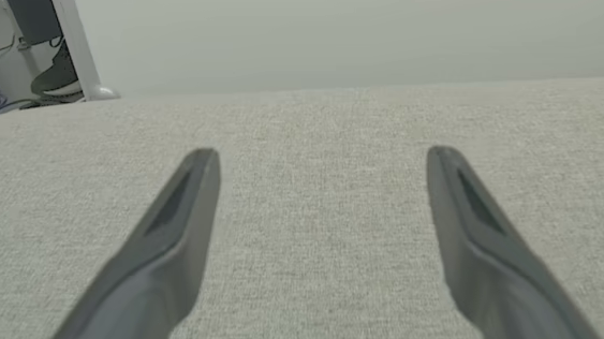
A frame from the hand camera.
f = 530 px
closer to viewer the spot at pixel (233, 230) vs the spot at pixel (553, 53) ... The spot at pixel (233, 230)
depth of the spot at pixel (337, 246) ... 0.26 m
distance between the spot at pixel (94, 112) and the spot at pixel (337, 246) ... 0.26 m
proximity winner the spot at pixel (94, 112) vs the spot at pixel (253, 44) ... The spot at pixel (94, 112)
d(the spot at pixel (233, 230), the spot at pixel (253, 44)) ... 0.41 m
